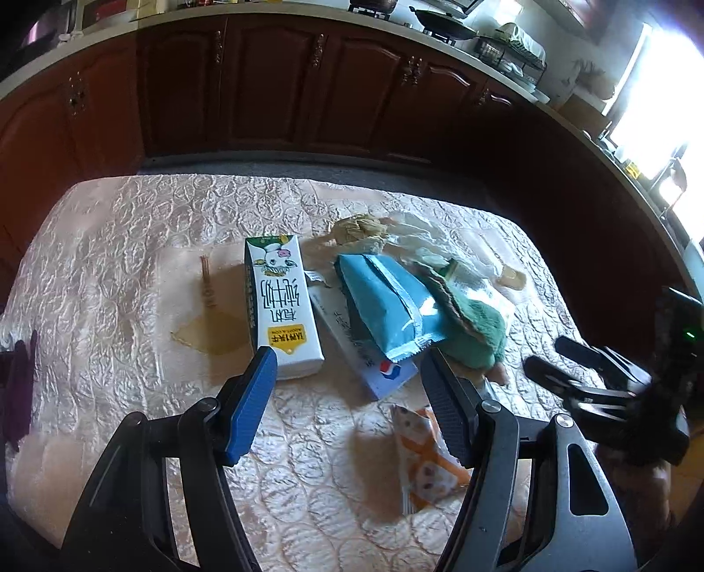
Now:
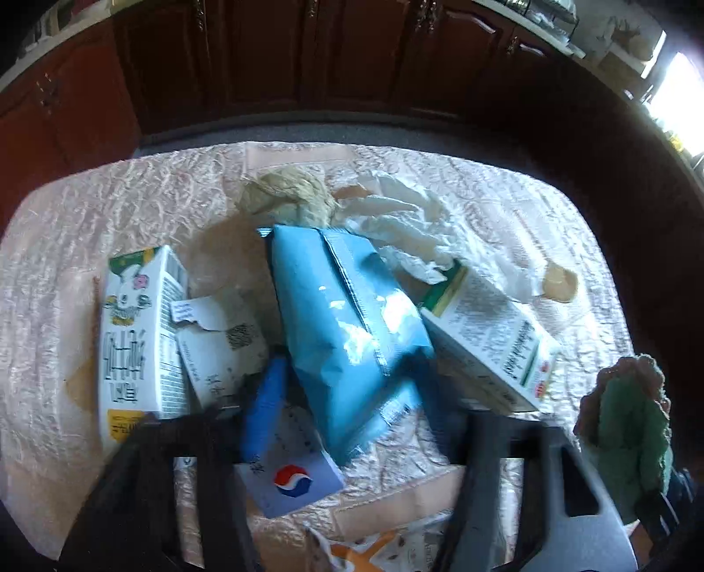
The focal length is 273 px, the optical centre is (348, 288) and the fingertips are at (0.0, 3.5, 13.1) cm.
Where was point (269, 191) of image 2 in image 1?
[363, 225]
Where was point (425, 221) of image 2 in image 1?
[432, 238]
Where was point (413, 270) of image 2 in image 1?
[431, 261]
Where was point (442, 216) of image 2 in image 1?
[441, 236]
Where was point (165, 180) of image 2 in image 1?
[254, 195]
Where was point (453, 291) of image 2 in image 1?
[452, 271]
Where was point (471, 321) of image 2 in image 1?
[462, 287]
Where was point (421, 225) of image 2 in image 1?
[431, 240]
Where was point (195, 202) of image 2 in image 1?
[286, 215]
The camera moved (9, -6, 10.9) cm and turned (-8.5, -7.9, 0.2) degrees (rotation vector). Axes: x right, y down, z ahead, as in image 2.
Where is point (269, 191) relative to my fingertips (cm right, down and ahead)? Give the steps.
Same point in image 1: (363, 225)
Lens distortion: small
Corrected for the turn = (363, 225) rotated by (8.5, 7.9, -0.2) degrees = (403, 179)
Parallax in x = 403 - 269 = 134 px
Pixels from centre = 403 - 348 = 55 px
Depth = (focal length · move right - pixels from centre · move ahead) / parallax = (273 · 9 - 55 · 10.9) / 134 = (2457 - 599.5) / 134 = 1857.5 / 134 = 13.9 cm
Right of the camera ≈ -4.3 cm
Down from the camera ≈ -5.3 cm
From the fingertips = (right, down, depth) - fingertips = (-4.3, -5.3, 13.9) - (0.0, 3.5, 13.1) = (-4.3, -8.8, 0.8) cm
Would closing now pinch that exact spot? no
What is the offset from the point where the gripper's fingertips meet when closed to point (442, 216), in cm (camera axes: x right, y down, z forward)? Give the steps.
Same point in image 1: (441, 236)
Lens distortion: too large to triangulate
Estimated depth ≈ 17.2 cm
Right of the camera ≈ 6.3 cm
Down from the camera ≈ -4.9 cm
From the fingertips = (right, down, depth) - fingertips = (6.3, -4.9, 17.2) - (0.0, 3.5, 13.1) = (6.3, -8.4, 4.1) cm
Would closing now pinch that exact spot? no
